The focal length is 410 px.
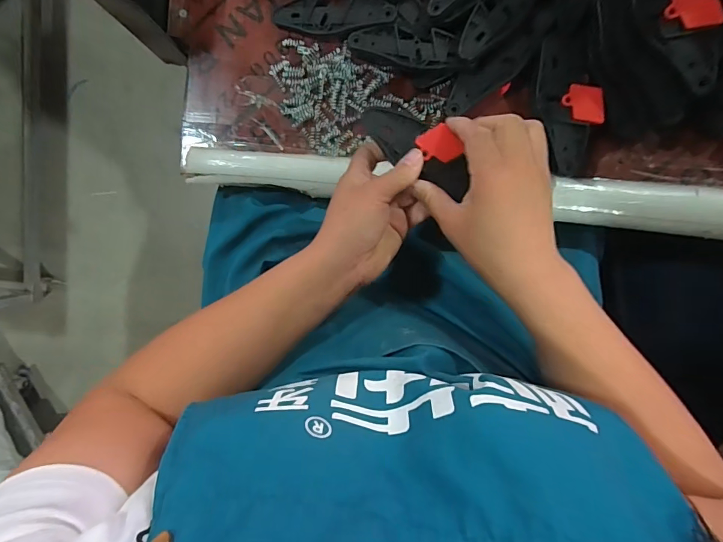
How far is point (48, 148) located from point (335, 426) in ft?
4.460

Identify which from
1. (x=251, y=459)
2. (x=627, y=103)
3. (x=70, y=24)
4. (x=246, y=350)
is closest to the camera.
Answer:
(x=251, y=459)

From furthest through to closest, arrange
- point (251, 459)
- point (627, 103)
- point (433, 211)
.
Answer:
point (627, 103), point (433, 211), point (251, 459)

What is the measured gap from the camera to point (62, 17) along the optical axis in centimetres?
109.0

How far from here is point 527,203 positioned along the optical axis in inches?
11.82

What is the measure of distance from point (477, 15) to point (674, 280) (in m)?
0.448

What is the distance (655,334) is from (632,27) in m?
0.428

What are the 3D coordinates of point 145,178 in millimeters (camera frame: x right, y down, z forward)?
(-692, -294, 1234)

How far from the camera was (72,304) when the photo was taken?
1.223m

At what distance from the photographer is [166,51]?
0.439 meters

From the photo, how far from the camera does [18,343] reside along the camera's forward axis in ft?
4.180

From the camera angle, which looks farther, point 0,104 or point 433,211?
point 0,104

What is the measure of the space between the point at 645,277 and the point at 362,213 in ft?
1.684

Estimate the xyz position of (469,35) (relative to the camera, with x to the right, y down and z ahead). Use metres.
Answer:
(0.098, -0.223, 0.400)

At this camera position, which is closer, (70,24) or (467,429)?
(467,429)

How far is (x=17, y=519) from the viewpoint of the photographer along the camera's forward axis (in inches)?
6.67

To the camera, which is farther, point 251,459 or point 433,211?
point 433,211

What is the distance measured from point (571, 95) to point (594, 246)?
0.609ft

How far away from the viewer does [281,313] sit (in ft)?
1.016

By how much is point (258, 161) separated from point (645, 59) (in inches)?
14.28

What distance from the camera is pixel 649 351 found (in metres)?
0.635

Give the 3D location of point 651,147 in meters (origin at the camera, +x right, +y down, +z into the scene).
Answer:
(0.289, -0.125, 0.451)

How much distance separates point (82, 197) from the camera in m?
1.160
